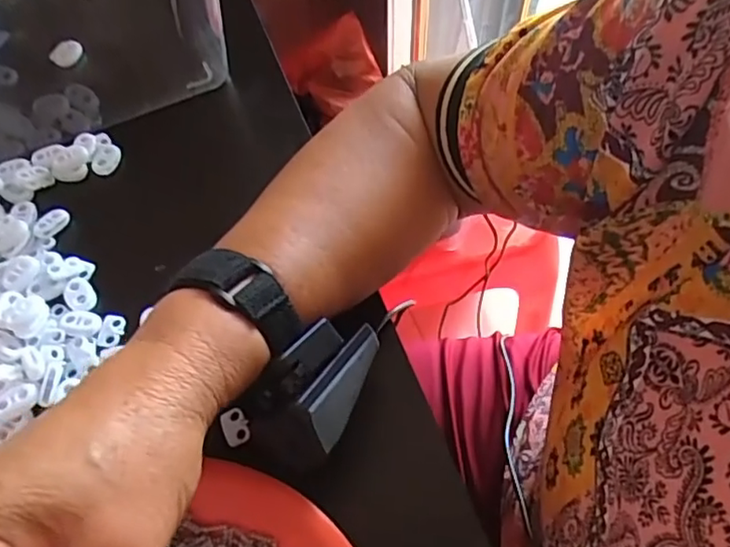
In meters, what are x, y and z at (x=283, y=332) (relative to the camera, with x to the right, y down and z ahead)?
(-0.034, 0.025, 0.256)

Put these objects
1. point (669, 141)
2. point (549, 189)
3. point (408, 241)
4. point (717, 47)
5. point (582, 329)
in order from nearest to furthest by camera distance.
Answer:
point (717, 47)
point (669, 141)
point (549, 189)
point (408, 241)
point (582, 329)

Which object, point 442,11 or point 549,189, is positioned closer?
point 549,189

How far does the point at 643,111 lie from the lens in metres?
0.231

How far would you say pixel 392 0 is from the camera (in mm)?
715

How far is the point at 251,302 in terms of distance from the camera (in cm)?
24.9

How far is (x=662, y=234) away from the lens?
0.894 feet

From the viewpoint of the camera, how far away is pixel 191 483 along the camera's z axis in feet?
0.700

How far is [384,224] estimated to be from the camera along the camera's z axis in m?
0.298

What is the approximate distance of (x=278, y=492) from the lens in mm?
275

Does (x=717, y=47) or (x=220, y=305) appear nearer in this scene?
(x=717, y=47)

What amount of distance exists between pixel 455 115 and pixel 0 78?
0.309 m

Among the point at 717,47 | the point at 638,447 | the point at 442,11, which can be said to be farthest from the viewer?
the point at 442,11

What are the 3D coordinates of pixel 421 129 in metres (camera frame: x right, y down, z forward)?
(0.029, -0.073, 0.314)

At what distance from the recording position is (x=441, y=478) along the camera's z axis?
45.8 centimetres

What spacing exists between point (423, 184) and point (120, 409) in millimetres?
180

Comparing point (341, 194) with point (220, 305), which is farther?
point (341, 194)

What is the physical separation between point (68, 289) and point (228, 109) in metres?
0.156

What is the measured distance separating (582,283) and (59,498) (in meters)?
0.261

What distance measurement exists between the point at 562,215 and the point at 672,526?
0.144 m

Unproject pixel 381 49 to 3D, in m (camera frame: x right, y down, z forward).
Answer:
(0.022, -0.286, 0.791)

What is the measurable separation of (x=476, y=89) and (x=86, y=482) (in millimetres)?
226

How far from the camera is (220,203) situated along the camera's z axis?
18.04 inches
